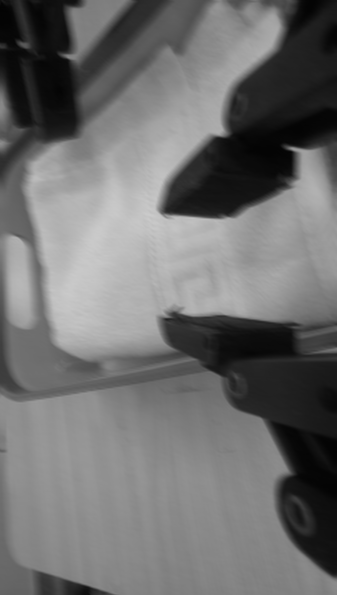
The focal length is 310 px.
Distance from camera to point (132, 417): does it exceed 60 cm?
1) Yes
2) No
2)

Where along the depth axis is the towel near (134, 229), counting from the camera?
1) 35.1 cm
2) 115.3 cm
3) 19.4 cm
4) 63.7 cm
3)

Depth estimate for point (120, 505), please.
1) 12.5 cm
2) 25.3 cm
2)

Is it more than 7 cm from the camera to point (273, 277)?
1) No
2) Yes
2)

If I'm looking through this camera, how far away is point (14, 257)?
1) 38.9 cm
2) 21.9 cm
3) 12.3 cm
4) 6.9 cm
1)

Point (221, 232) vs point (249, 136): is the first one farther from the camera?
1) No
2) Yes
2)

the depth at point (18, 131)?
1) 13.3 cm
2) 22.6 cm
2)

